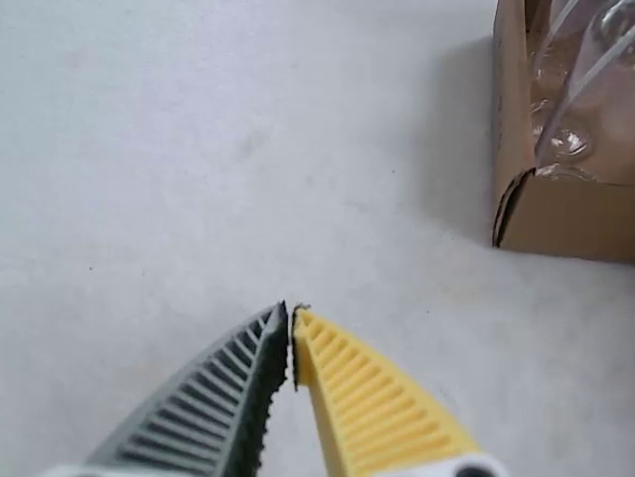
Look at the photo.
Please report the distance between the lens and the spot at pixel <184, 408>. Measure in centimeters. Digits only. 9.3
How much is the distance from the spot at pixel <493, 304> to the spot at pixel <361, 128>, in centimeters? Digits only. 11.6
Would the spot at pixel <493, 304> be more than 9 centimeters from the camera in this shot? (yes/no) yes
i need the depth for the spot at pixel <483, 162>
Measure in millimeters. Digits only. 233
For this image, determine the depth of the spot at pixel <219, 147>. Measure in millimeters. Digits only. 264
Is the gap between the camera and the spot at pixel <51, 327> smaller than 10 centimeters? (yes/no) no
